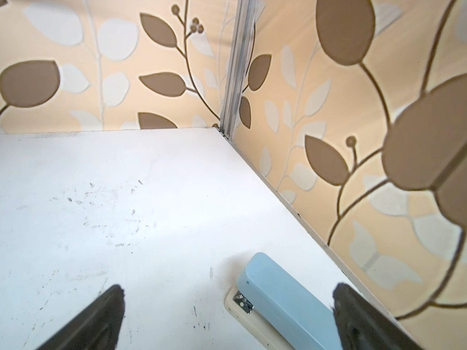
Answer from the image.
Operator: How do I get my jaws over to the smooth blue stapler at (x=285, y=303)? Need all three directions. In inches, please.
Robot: 1.9 inches to the right / 3.1 inches down / 2.0 inches forward
